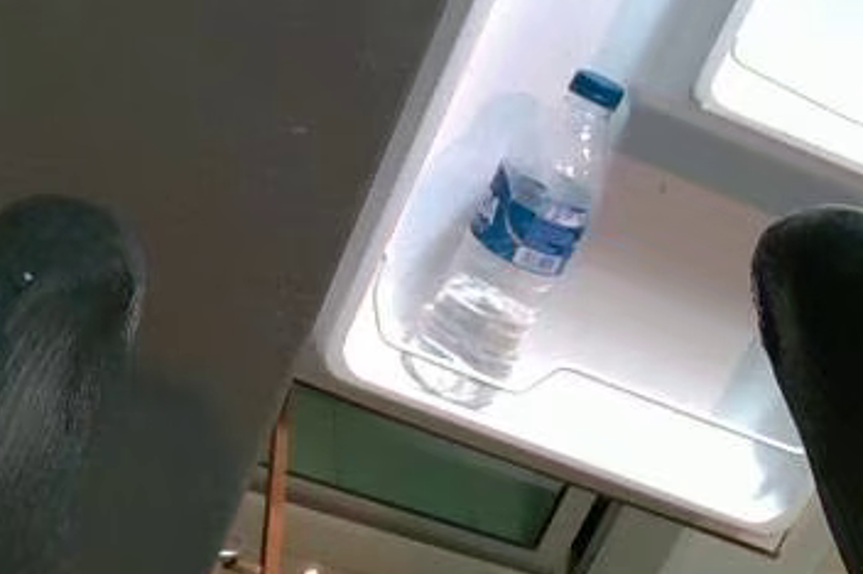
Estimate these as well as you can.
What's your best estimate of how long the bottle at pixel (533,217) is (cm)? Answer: 21.5
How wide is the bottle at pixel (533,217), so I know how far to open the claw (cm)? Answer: 6.0
